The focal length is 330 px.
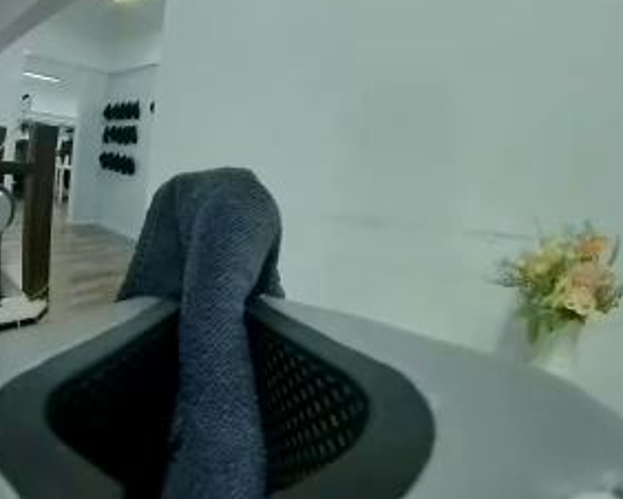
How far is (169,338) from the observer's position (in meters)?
0.09

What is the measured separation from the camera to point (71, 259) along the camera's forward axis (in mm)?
2903

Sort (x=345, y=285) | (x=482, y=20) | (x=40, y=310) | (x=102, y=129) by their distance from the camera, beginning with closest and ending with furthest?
(x=482, y=20) → (x=345, y=285) → (x=40, y=310) → (x=102, y=129)

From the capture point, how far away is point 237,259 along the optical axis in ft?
0.34

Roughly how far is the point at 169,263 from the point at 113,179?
189.14 inches

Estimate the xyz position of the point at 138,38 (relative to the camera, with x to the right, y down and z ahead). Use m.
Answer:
(-2.128, -2.598, 3.228)

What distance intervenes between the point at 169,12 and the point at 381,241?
3.222ft

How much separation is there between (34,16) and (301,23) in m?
2.33

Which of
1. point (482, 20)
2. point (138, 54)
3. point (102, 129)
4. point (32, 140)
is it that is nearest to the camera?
point (482, 20)

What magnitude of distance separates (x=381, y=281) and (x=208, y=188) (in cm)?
66.7

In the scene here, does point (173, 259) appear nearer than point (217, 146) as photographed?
Yes

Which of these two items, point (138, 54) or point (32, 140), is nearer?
point (32, 140)

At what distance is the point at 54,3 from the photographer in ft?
4.25

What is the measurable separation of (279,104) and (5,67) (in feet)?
13.53

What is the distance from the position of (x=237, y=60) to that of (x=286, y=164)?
0.33 m

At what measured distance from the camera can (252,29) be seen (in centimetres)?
74.8

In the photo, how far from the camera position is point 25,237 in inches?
64.96

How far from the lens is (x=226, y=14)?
0.77 meters

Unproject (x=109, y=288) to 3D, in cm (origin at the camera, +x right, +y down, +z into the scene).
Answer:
(-163.3, 41.3, 253.8)

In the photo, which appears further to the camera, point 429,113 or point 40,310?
point 40,310

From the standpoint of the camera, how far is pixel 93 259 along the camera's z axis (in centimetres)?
303.9

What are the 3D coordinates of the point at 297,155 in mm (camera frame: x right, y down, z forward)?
(-29, -216, 771)

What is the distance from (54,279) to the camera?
7.861 feet
